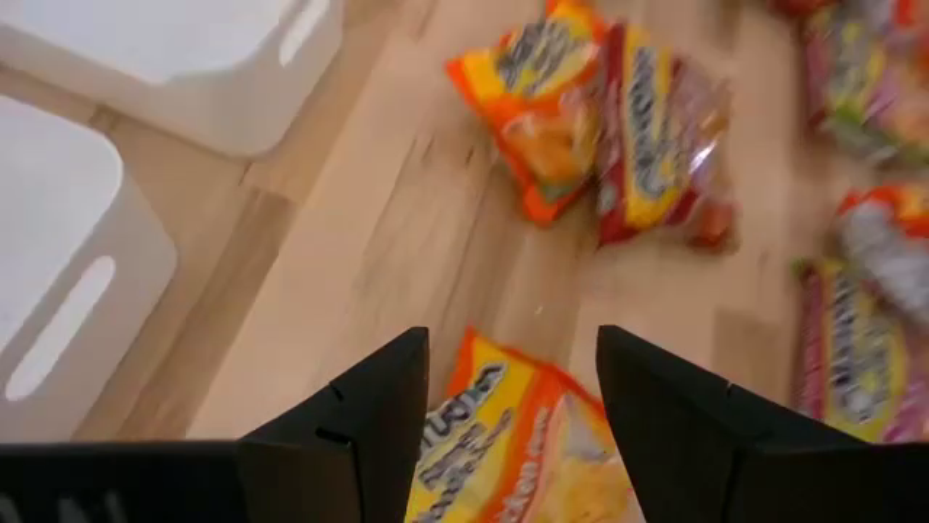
Express the orange packet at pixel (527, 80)'s location in a fingertip-centered frame whose axes match the camera (x right, y down, z forward). Units: centimeters.

[2.6, -13.4, 18.1]

